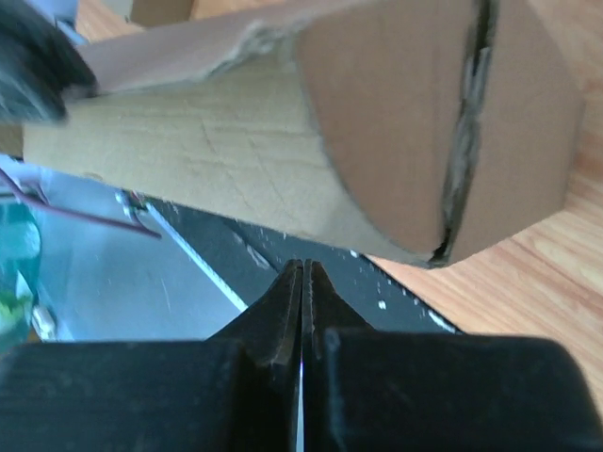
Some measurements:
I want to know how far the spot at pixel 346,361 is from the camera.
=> Around 3.3 cm.
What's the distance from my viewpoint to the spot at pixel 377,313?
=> About 30.6 cm.
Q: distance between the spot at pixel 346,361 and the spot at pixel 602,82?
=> They're about 24.6 cm apart.
